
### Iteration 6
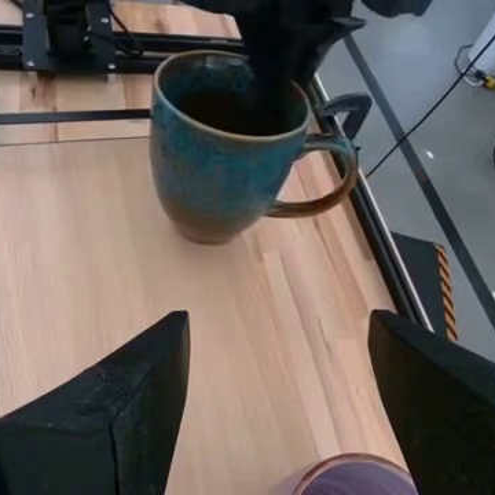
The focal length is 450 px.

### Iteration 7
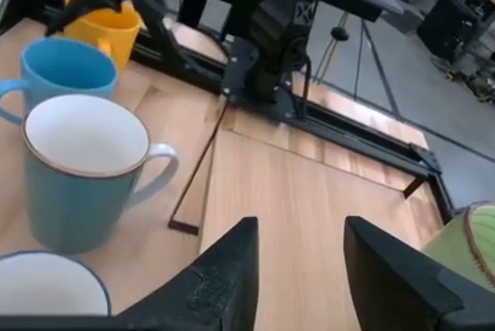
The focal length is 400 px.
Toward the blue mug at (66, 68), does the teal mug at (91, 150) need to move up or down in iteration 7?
Up
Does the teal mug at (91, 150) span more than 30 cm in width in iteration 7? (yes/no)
No
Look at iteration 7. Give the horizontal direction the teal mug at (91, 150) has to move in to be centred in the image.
Right
